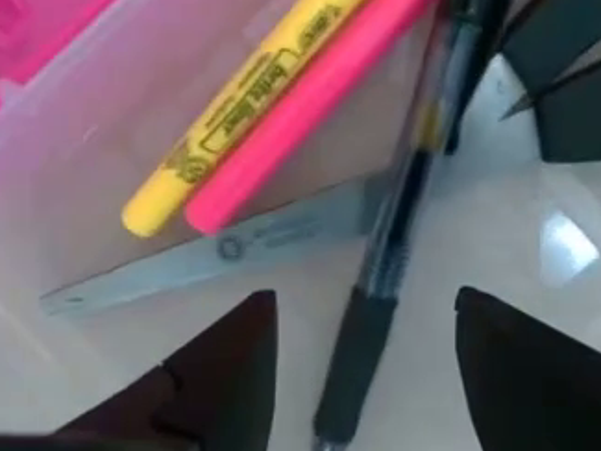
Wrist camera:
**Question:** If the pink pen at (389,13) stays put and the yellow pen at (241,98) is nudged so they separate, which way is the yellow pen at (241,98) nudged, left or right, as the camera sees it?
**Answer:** left

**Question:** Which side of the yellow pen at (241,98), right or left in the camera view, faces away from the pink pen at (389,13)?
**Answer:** left

